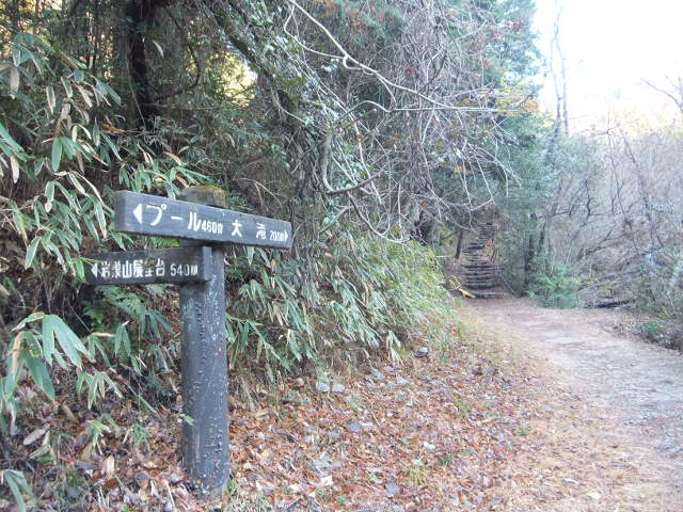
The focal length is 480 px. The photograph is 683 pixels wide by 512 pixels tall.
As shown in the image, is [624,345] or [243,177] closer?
[243,177]

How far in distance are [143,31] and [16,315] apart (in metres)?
2.47

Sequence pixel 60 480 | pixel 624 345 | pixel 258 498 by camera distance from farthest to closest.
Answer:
pixel 624 345, pixel 258 498, pixel 60 480

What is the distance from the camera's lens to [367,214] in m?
5.61

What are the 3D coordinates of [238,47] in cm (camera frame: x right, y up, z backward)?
(-83, 168, -385)

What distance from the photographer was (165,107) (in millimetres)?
4000

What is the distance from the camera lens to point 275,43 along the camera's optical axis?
377cm

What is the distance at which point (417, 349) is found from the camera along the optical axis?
6.07 meters

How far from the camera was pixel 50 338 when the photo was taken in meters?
1.91

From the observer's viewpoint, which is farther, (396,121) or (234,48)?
(396,121)

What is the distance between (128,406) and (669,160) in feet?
52.4

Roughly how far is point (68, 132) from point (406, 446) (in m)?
3.32

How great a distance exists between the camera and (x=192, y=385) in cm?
257

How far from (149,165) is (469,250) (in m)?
16.2

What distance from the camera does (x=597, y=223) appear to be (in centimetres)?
1602

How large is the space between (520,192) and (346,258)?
10.2 metres

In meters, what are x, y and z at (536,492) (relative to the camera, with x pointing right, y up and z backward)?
(1.46, -1.77, -3.58)

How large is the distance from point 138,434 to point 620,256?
1597cm

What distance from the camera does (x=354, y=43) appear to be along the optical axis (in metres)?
6.38

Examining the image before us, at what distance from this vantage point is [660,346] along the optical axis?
8930mm

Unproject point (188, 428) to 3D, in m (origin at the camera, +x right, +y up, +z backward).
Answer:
(-0.83, -0.93, -2.58)

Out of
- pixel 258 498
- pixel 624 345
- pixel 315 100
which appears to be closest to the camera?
pixel 258 498

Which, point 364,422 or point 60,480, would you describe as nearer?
point 60,480
